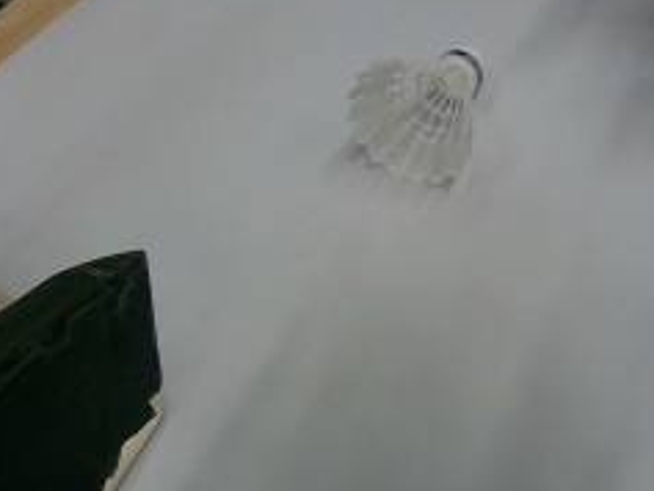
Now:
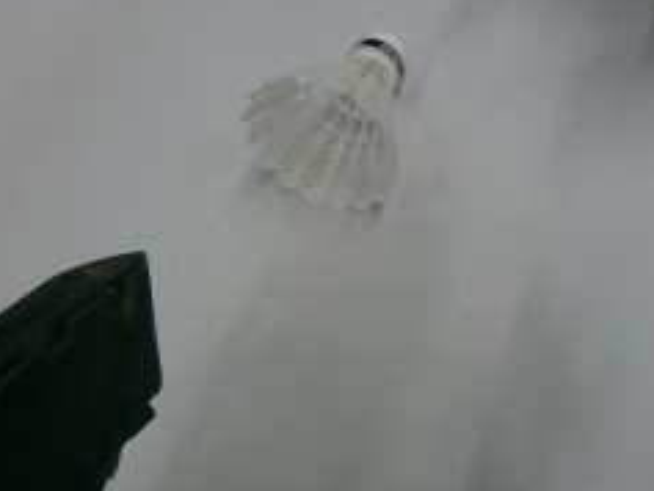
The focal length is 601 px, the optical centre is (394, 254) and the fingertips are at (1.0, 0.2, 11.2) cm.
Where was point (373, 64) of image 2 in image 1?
[458, 68]
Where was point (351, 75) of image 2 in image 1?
[442, 68]
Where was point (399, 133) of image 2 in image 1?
[474, 125]
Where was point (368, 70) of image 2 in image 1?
[454, 69]
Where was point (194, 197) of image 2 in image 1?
[295, 162]
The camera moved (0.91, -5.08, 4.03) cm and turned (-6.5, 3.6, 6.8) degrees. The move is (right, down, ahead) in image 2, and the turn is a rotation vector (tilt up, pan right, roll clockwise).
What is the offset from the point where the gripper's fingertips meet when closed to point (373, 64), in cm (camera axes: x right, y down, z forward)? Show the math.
Same point in image 1: (458, 68)
Lens distortion: small
Without the rotation = (458, 68) rotated by (6.5, -3.6, -6.8) degrees = (395, -13)
Shift in y = -13 - 64 = -77 px
Pixels from centre = -13 - 254 = -267 px
Depth = (focal length * move down - pixels from centre * move ahead) / shift = (601 * (-5.08) - (-267) * 4.03) / (-77) = (-3053.08 - (-1076.01)) / (-77) = -1977.07 / (-77) = 25.7 cm
Right of the camera = (x - centre x) * depth / focal length = (373 - 394) * 25.7 / 601 = -0.9 cm
Down from the camera = (y - centre y) * depth / focal length = (64 - 254) * 25.7 / 601 = -8.1 cm
From the fingertips = (right, down, depth) - fingertips = (-0.9, -8.1, 25.7) - (1.0, 0.2, 11.2) = (-1.9, -8.3, 14.5) cm
Between the fingers? no
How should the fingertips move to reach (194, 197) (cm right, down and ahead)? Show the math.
Same point in image 1: (295, 162)
Lens distortion: small
Without the rotation = (295, 162) rotated by (6.5, -3.6, -6.8) degrees = (238, 104)
Shift in y = 104 - 197 = -93 px
Pixels from centre = 104 - 254 = -150 px
Depth = (focal length * move down - pixels from centre * move ahead) / shift = (601 * (-5.08) - (-150) * 4.03) / (-93) = (-3053.08 - (-604.5)) / (-93) = -2448.58 / (-93) = 26.3 cm
Right of the camera = (x - centre x) * depth / focal length = (194 - 394) * 26.3 / 601 = -8.8 cm
Down from the camera = (y - centre y) * depth / focal length = (197 - 254) * 26.3 / 601 = -2.5 cm
From the fingertips = (right, down, depth) - fingertips = (-8.8, -2.5, 26.3) - (1.0, 0.2, 11.2) = (-9.8, -2.7, 15.1) cm
Between the fingers? no
